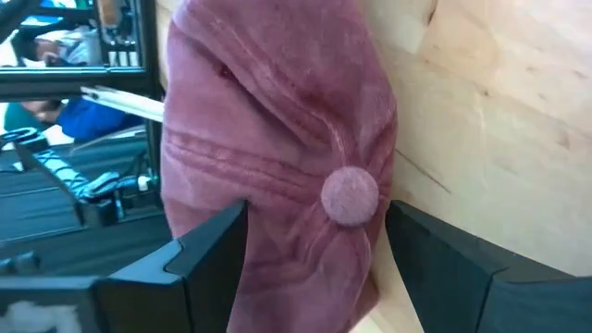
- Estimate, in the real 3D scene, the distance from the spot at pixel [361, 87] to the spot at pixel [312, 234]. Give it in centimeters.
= 5.3
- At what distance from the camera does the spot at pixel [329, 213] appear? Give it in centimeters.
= 9.8
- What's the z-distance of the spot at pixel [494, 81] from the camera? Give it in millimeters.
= 79
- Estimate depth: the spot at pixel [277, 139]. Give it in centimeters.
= 10.6
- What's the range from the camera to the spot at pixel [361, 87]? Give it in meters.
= 0.103
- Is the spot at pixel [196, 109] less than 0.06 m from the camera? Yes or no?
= no
